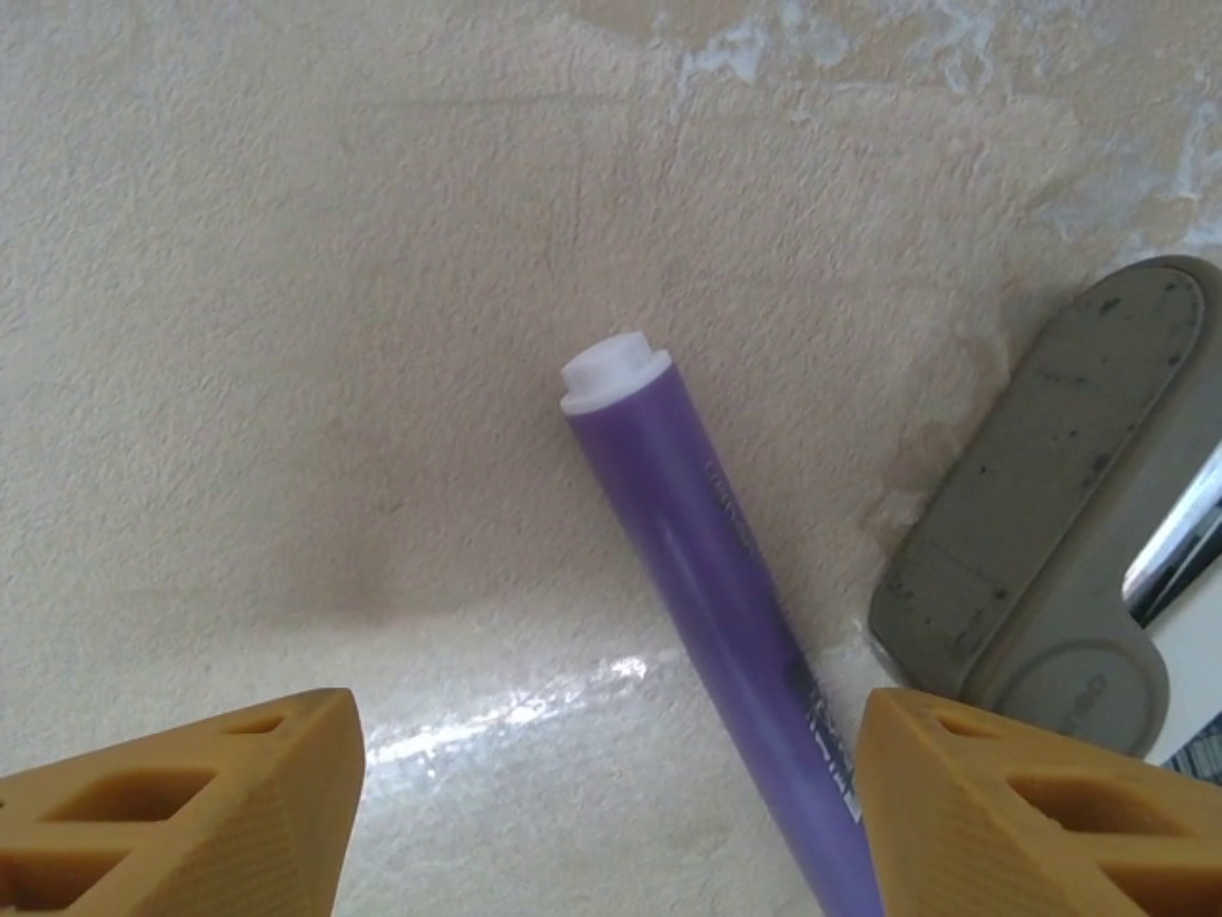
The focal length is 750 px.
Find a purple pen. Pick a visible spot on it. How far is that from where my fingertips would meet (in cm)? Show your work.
Where the fingertips would meet: at (622, 739), depth ≈ 9.4 cm
Purple pen: at (707, 554), depth ≈ 9.8 cm
Forward = object depth − fingertip depth = 9.8 − 9.4 = 0.4 cm
Right of the fingertips ≈ 1.1 cm
Down from the fingertips ≈ -2.3 cm
Straight-line distance = √(forward² + right² + down²) = √(0.4² + 1.1² + (-2.3)²) = 2.6 cm
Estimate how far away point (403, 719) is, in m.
0.12
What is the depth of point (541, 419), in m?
0.10
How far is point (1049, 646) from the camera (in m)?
0.09
